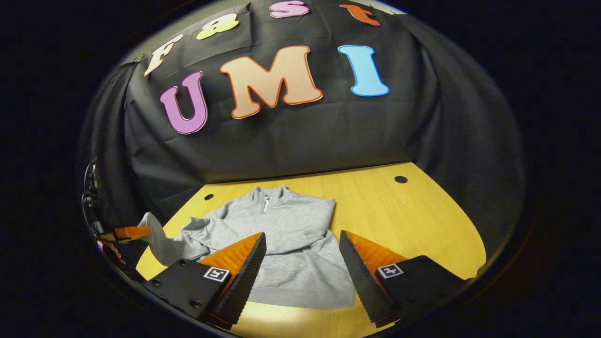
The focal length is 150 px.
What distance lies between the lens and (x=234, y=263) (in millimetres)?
84

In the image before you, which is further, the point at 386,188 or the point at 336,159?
the point at 336,159

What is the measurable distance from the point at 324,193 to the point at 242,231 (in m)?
0.292

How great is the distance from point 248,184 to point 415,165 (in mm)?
766

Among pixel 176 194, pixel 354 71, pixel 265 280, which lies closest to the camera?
pixel 265 280

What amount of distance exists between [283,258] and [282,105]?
1.795ft

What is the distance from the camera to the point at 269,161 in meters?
0.614

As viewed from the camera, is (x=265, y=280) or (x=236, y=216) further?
(x=236, y=216)

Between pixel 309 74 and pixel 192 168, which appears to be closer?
pixel 309 74

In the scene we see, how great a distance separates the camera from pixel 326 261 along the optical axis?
0.833 feet

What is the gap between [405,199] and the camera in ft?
1.212

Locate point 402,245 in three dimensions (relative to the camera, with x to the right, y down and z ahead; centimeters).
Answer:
(22.4, 18.1, 23.8)

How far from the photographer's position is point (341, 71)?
44.0 centimetres

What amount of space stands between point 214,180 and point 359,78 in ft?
2.756

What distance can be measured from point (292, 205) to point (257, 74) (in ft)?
1.822

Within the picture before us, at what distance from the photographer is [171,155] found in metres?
0.512

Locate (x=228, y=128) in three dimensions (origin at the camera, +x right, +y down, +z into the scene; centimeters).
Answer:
(-29.5, -20.9, 54.6)

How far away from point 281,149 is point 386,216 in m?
0.458

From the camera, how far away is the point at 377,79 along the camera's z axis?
0.439 m

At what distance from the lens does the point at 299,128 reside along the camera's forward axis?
54.9 cm

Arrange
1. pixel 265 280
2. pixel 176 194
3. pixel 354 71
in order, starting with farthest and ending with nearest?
1. pixel 176 194
2. pixel 354 71
3. pixel 265 280

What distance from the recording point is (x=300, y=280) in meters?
0.221

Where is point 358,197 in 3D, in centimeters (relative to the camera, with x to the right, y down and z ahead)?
(17.6, 8.6, 43.3)
